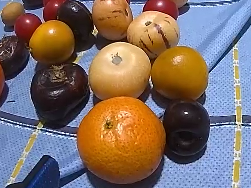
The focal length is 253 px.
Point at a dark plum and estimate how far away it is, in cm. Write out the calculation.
Pixel: (185, 128)
Edges: (186, 101), (186, 156)
Size in pixels = 156 - 101 = 55 px
Physical size: about 3.2 cm
Depth = focal length * physical size / size in pixels = 253 * 3.2 / 55 = 14.7 cm
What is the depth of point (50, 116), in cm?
15.8
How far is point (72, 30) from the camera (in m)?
0.203
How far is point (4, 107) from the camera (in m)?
0.176
